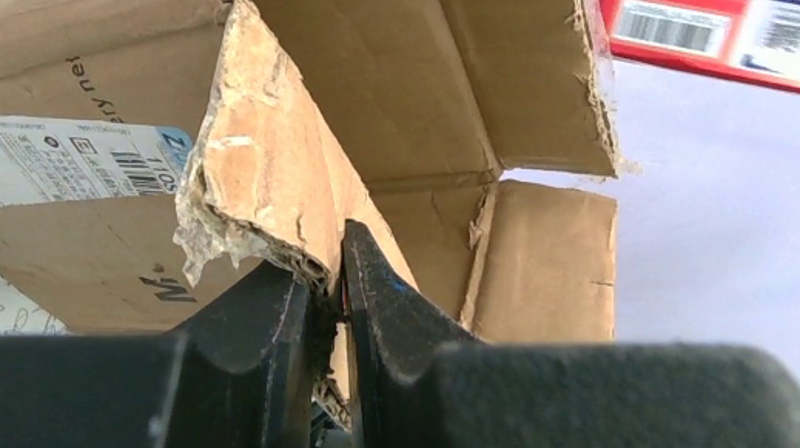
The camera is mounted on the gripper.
[request] Check this for me: is the white label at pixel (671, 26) wider than 0.73 cm?
[reply] yes
[request] What should the robot do to move the white label at pixel (671, 26) to where the box at pixel (752, 22) is? Give the distances along the camera's left/right, up/down and forward/back. I need it in cm.
[reply] right: 2.9 cm; up: 0.0 cm; back: 0.8 cm
